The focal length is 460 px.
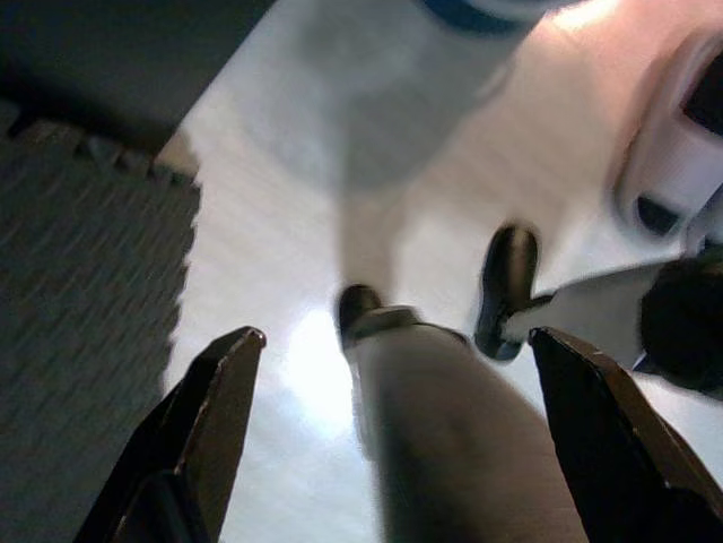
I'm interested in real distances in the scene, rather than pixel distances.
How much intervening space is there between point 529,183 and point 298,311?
1.136ft

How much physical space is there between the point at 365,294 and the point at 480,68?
32.2cm

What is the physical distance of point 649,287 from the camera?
35.1cm

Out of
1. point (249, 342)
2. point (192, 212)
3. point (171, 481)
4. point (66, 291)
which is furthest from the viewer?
point (192, 212)

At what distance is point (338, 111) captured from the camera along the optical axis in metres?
0.569

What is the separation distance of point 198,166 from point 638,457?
0.556 metres

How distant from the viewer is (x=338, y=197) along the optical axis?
581mm

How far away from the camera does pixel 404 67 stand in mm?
574

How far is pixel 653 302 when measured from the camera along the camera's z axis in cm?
33.6

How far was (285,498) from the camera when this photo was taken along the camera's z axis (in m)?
0.630

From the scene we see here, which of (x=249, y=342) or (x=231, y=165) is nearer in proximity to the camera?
(x=249, y=342)

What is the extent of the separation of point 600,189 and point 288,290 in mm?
437

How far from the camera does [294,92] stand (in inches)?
22.02

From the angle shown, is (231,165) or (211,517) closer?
(211,517)

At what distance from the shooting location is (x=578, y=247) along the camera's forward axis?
62.8 cm

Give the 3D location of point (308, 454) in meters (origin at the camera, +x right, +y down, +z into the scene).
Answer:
(-0.079, 0.251, 0.625)

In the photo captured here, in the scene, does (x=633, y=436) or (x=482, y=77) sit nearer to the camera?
(x=633, y=436)

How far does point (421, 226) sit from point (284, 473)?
382 mm

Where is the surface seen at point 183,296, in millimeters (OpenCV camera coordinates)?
(-225, 34, 563)

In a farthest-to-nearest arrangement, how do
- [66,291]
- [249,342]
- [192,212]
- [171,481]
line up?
1. [192,212]
2. [66,291]
3. [249,342]
4. [171,481]

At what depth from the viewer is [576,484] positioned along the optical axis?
91mm

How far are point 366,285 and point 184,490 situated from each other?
53.3 centimetres

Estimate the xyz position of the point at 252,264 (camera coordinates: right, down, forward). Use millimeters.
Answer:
(-143, -7, 575)
